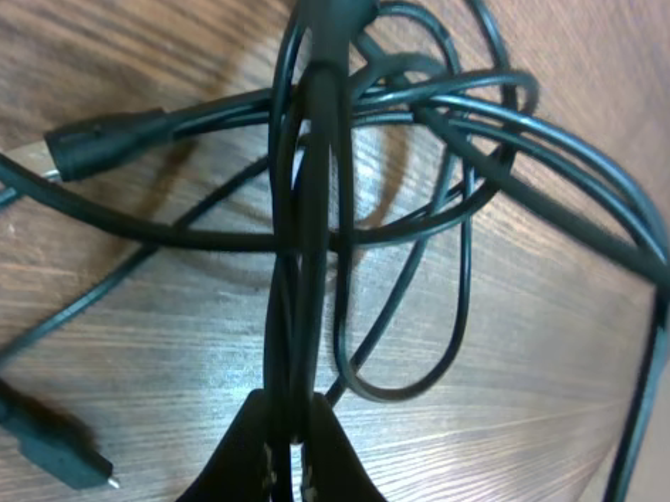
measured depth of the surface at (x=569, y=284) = 31 centimetres.
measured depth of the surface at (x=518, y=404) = 35 centimetres.
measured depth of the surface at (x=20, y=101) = 8 centimetres.
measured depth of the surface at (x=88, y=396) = 11 centimetres.
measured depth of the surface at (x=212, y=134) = 11 centimetres.
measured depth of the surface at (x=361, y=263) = 16 centimetres.
